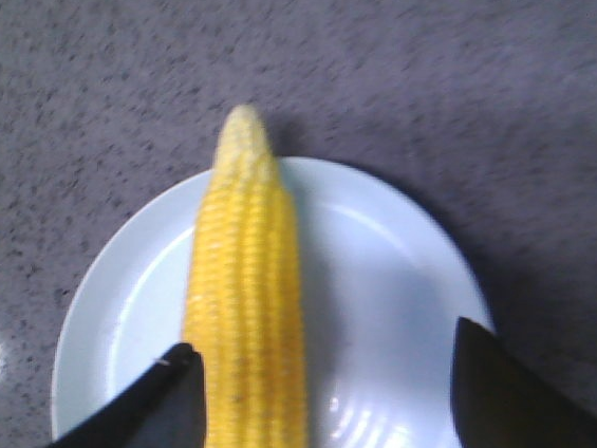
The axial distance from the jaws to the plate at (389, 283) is 3.7 in.
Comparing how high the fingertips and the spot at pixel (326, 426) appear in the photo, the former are higher.
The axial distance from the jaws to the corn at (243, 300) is 2.4 in.
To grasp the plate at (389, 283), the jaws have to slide right.
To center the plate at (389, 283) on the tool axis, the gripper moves 0.9 in right and 0.9 in down.
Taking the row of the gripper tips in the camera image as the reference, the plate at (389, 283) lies above it.
